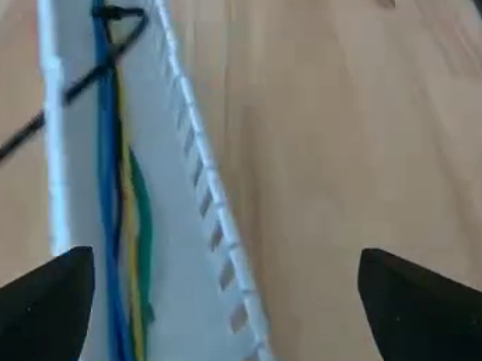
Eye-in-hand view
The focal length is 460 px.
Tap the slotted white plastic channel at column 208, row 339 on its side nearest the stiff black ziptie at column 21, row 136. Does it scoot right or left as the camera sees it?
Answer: right
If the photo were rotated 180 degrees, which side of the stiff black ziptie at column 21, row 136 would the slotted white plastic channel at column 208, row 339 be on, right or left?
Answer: left
